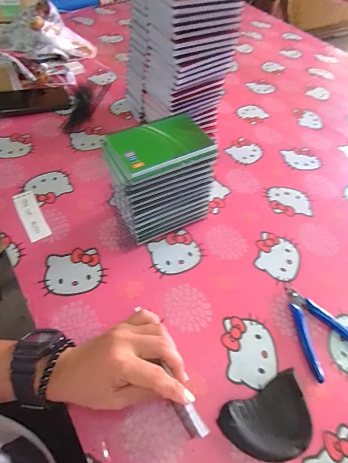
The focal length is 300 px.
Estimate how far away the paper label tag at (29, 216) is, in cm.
49.5
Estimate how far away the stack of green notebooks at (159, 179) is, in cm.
45.6
